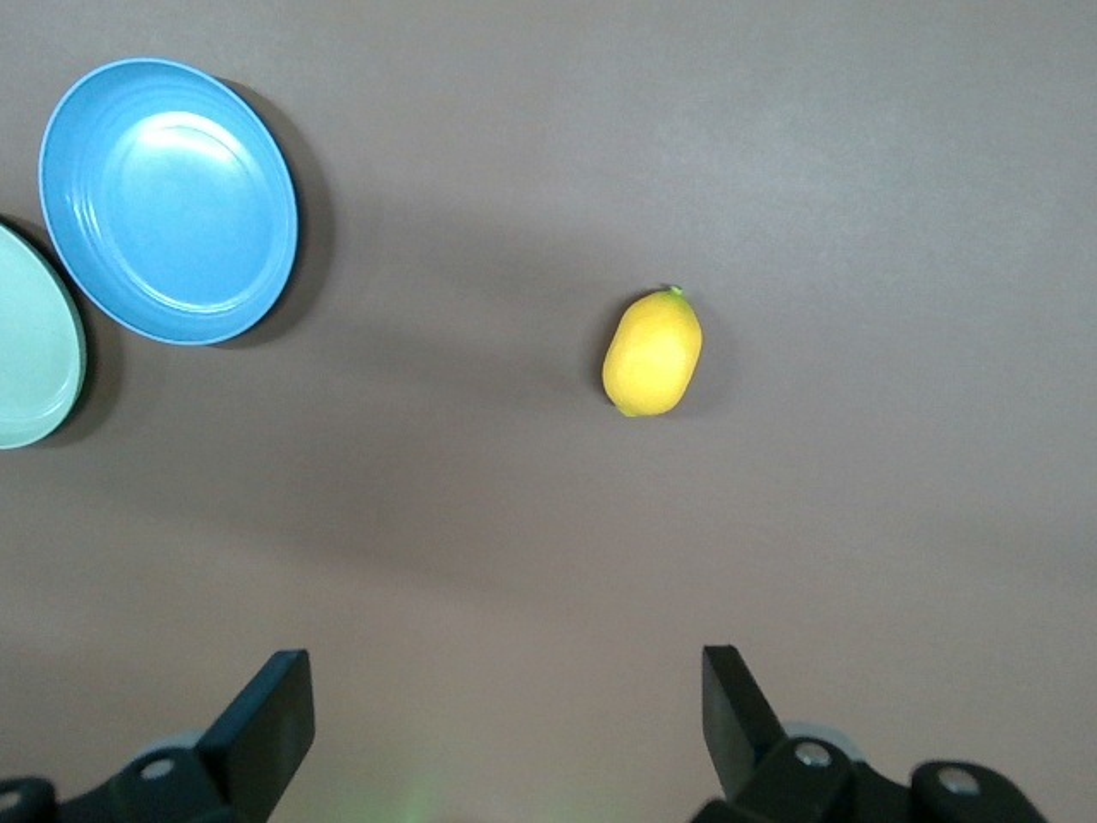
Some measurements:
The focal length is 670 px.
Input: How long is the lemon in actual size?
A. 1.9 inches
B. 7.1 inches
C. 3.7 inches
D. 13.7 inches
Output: C.
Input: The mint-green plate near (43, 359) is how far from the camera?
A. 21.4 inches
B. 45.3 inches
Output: A.
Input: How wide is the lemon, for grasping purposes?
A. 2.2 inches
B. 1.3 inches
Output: A.
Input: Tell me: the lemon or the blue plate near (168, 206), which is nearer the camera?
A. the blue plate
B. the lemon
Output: B.
